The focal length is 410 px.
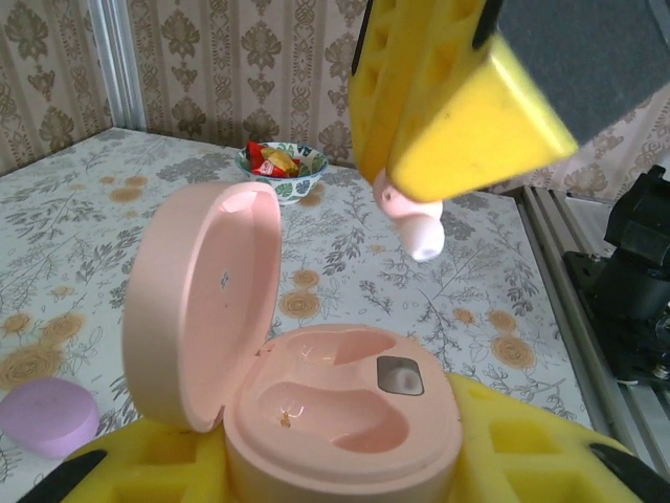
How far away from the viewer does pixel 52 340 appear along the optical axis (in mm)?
330

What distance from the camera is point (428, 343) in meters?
0.370

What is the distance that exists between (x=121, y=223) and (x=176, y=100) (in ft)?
1.176

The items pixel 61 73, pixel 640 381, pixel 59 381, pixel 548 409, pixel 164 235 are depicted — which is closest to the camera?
pixel 164 235

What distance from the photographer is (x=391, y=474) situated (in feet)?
0.173

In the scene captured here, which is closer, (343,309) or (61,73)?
(343,309)

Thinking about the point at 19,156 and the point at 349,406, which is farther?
the point at 19,156

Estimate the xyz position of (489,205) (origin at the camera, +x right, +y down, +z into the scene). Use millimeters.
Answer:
(228, -70, 615)

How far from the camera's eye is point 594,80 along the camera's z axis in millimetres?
86

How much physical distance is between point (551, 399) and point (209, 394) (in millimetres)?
346

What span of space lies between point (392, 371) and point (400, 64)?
0.259ft

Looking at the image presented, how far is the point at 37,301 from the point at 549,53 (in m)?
0.431

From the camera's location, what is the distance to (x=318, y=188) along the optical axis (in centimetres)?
60.8

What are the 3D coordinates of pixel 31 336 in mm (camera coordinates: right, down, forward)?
(-251, 69, 330)

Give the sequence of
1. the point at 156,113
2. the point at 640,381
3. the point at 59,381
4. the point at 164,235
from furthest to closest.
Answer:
1. the point at 156,113
2. the point at 640,381
3. the point at 59,381
4. the point at 164,235

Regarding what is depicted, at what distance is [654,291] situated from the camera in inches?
14.99

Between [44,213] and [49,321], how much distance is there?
0.656 feet

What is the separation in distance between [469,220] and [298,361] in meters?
0.529

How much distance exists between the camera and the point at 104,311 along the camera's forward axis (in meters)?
0.361

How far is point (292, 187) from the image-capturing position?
511mm

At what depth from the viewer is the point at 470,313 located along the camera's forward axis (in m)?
0.409

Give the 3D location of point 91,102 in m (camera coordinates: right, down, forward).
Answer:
(-0.422, -0.256, 0.689)
